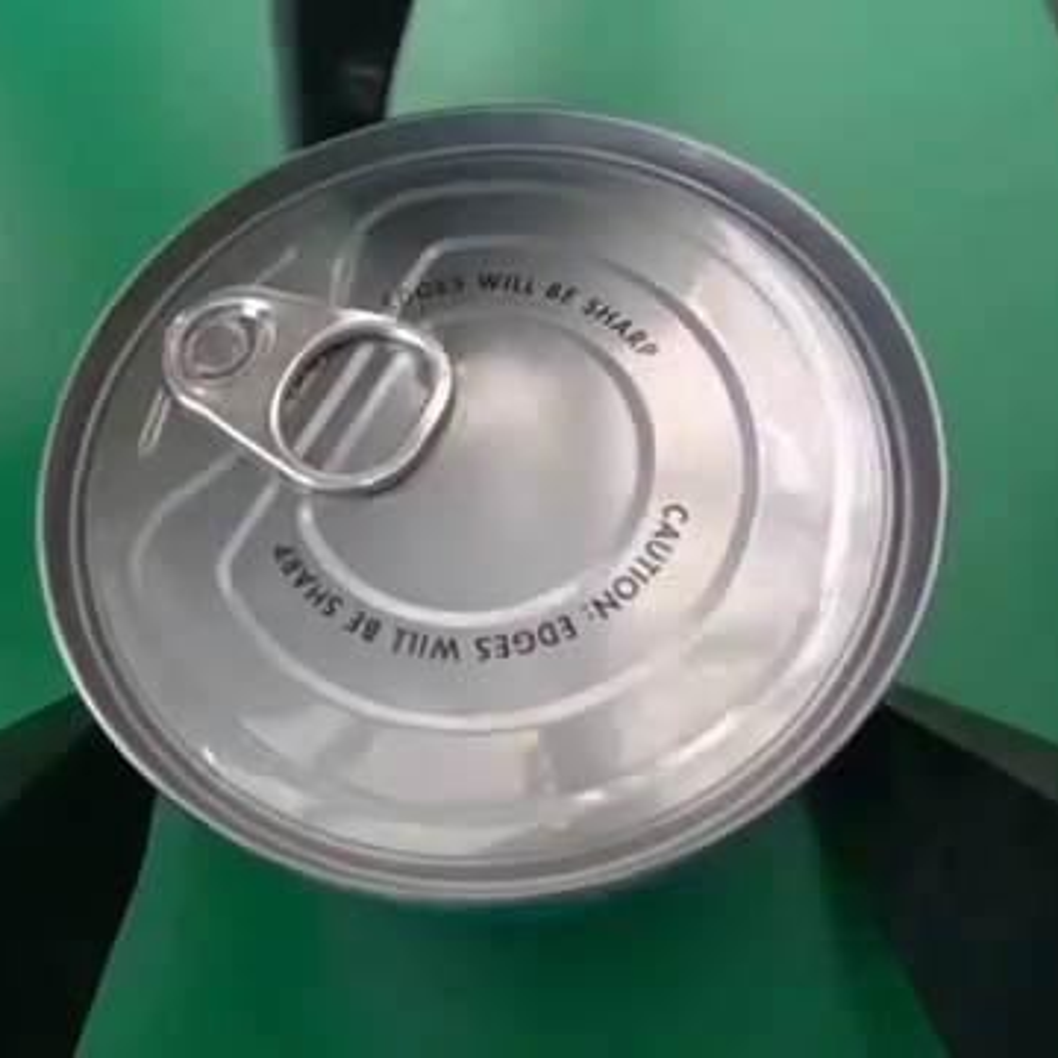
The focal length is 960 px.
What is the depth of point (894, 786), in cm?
9.0
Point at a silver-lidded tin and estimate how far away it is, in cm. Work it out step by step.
Position in the image: (492, 512)
Opposite edges: (42, 505), (941, 505)
Apparent span = 941 − 42 = 899 px
True span ≈ 7.9 cm
Depth = focal length × true span ÷ apparent span = 960 × 7.9 ÷ 899 = 8.4 cm
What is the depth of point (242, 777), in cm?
7.9
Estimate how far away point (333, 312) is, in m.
0.089
